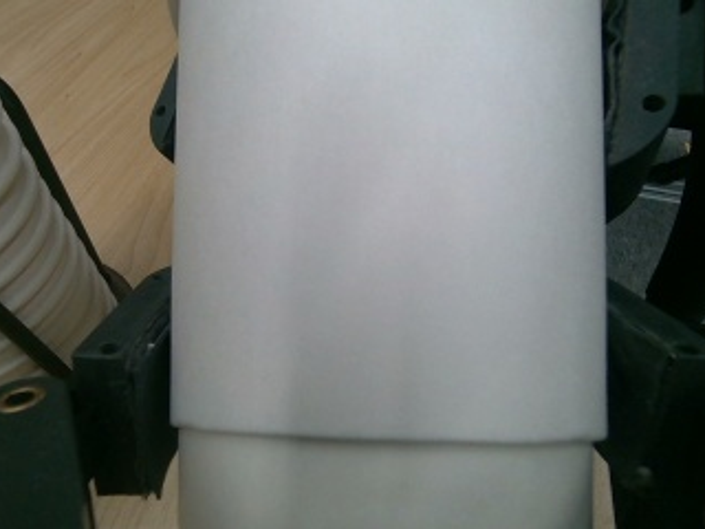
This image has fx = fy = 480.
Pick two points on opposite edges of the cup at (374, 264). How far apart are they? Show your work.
Actual span: about 6.2 cm
Endpoints: (172, 264), (604, 264)
Apparent span = 604 - 172 = 432 px
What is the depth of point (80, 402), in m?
0.068
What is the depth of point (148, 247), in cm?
28.1
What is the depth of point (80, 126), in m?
0.354
